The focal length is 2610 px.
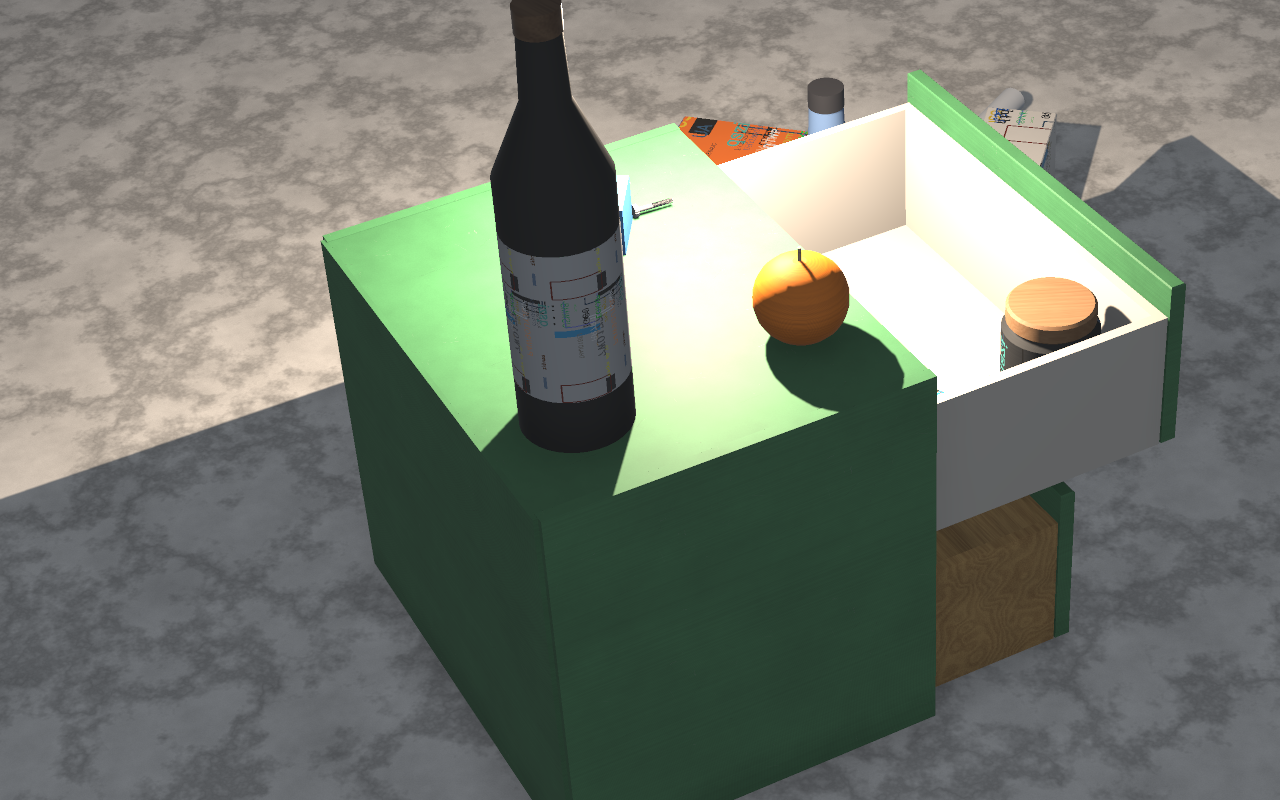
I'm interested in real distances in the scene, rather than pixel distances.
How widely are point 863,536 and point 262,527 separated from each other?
0.575 metres

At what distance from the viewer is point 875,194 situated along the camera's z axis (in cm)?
206.4

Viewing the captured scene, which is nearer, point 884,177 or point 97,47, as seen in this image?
point 884,177

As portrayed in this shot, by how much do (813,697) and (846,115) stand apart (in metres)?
0.883

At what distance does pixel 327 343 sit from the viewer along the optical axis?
7.528ft

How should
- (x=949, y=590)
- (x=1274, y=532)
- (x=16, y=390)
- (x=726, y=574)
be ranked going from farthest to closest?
(x=16, y=390), (x=1274, y=532), (x=949, y=590), (x=726, y=574)

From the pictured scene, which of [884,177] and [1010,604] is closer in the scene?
[1010,604]

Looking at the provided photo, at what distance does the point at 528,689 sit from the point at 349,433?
501mm

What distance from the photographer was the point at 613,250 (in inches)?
62.43

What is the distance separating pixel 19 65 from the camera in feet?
8.951

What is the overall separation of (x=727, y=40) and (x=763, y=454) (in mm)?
1091

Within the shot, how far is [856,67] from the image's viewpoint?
2.613 m

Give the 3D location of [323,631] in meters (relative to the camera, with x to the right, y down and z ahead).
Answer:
(-0.242, 0.177, 1.994)

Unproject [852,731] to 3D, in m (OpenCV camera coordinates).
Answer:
(0.150, 0.234, 1.846)

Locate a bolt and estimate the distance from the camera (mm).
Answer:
[649, 206], 1866 mm

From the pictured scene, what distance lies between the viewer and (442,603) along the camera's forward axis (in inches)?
74.45

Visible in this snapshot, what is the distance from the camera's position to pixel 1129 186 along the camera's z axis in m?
2.410

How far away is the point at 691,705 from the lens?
175.4 cm
